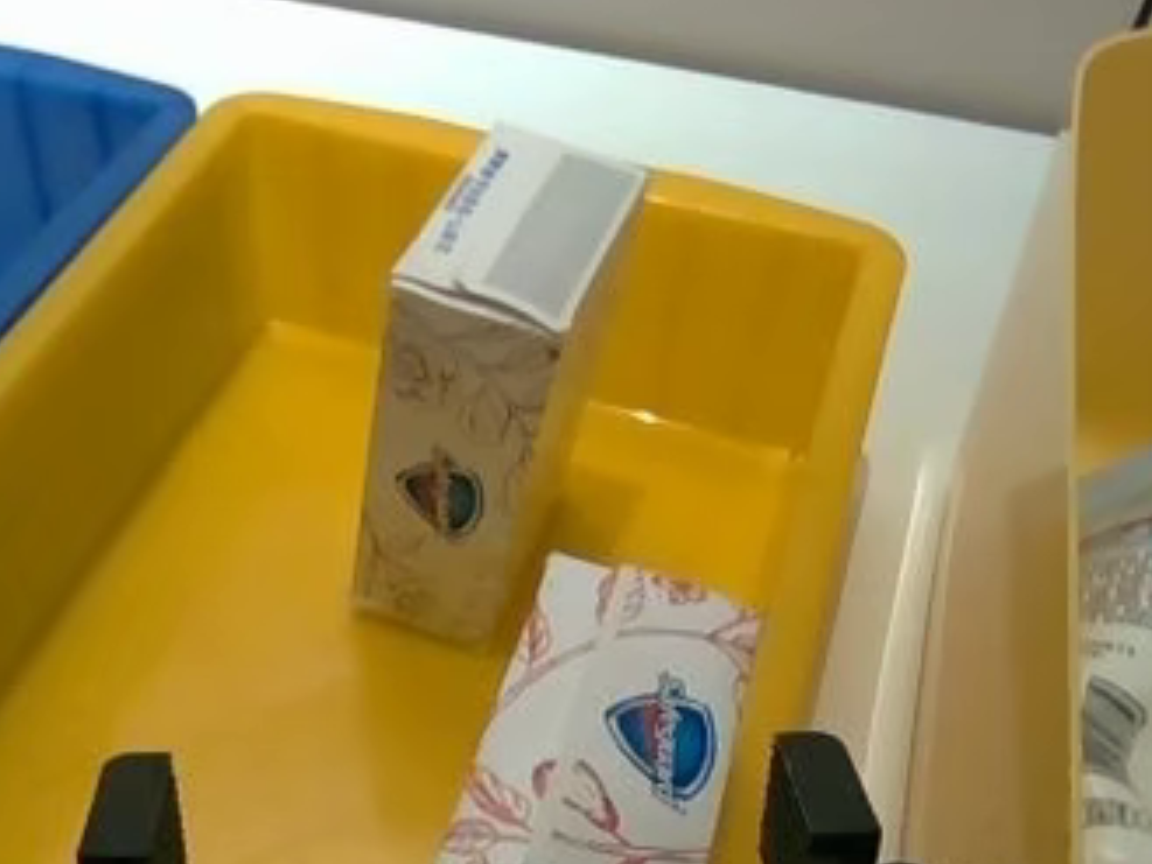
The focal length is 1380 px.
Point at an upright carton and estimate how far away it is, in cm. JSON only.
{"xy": [481, 390], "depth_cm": 26.6}
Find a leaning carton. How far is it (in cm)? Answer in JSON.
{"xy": [600, 788], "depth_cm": 17.8}
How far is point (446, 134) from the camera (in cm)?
34.7
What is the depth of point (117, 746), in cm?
30.8
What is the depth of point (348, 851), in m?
0.295
